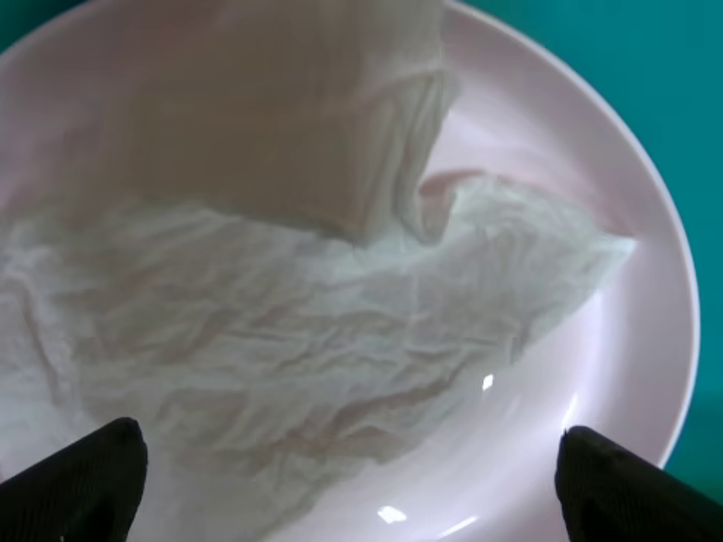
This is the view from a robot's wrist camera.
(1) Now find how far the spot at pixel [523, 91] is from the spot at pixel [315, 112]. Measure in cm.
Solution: 4.3 cm
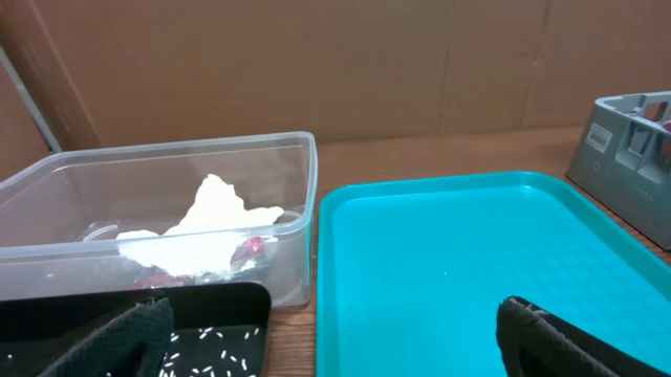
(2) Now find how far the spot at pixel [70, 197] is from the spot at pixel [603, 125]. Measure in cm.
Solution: 64.7 cm
